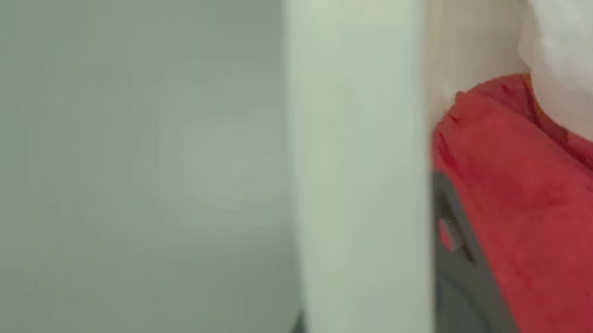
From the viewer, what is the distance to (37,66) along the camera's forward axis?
0.265 metres

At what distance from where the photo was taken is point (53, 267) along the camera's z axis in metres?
0.262

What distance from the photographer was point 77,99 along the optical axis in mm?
263

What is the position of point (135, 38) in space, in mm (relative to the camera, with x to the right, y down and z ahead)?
(-74, -60, 260)

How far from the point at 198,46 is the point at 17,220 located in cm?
11.6

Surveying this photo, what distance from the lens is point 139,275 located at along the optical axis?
0.837ft

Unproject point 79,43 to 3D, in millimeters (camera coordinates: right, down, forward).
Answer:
(-100, -58, 263)

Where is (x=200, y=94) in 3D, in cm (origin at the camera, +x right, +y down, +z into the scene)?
(-4.4, -3.4, 25.6)

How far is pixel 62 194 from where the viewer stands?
26.3cm

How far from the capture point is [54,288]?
0.855ft

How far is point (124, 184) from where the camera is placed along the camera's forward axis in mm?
260

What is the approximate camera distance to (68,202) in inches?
10.34

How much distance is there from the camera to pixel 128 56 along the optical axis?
0.260 m
